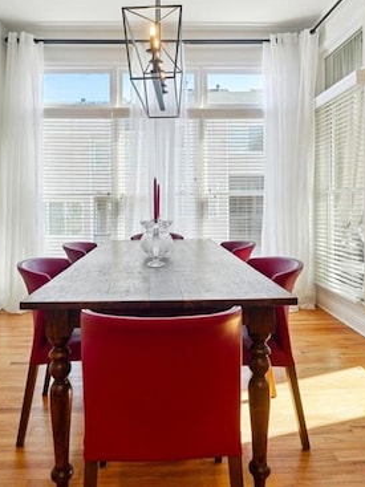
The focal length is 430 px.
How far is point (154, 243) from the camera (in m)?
2.371
